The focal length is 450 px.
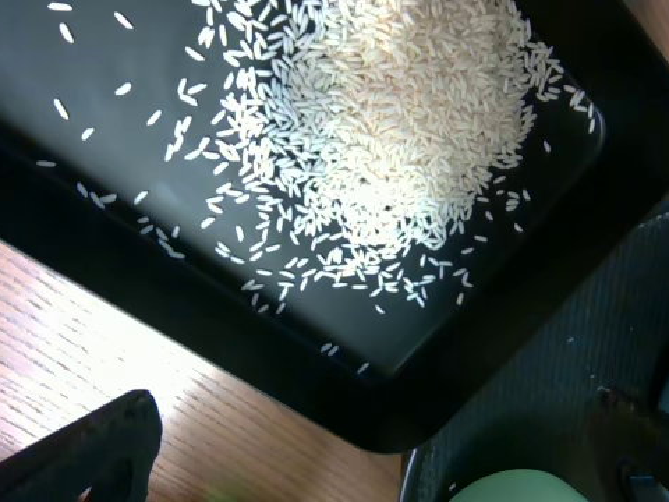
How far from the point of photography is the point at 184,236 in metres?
0.192

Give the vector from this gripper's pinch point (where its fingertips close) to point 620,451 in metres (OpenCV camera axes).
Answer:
(0.045, 0.003, -0.016)

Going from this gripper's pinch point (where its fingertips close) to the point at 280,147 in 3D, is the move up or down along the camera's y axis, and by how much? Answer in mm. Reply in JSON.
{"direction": "up", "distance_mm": 75}

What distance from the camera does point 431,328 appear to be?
0.718 feet

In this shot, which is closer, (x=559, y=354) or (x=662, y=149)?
(x=662, y=149)

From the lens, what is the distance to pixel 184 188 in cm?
18.5

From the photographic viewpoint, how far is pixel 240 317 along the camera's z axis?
0.653 feet

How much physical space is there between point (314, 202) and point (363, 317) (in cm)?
5.9

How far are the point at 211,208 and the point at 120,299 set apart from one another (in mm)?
49

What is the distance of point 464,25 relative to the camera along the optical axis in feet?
0.567

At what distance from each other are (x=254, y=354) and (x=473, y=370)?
0.313 ft

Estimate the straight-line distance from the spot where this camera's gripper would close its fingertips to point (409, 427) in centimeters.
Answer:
12.1

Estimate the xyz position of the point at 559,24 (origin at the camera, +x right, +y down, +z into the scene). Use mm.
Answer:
(90, -90, 171)

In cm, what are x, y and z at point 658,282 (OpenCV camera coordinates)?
(17.1, 1.7, 22.3)

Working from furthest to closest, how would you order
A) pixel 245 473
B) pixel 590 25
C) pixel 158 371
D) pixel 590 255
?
pixel 245 473 → pixel 158 371 → pixel 590 255 → pixel 590 25

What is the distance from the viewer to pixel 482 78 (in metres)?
0.180

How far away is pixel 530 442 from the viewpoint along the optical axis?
9.81 inches

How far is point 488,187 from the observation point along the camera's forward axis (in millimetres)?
198

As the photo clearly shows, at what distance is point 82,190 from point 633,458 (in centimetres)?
19.2

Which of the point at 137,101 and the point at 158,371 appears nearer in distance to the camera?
the point at 137,101

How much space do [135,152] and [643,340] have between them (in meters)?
0.268

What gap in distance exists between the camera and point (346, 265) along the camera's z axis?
0.203 meters

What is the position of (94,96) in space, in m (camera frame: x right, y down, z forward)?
(-0.087, -0.056, 0.172)

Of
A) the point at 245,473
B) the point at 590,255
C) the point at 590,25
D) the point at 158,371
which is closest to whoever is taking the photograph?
the point at 590,25

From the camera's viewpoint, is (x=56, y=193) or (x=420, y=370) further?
(x=420, y=370)

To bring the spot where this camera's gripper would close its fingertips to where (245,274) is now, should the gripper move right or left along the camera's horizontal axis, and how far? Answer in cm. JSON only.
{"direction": "left", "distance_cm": 4.5}

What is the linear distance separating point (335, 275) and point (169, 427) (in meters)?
0.111
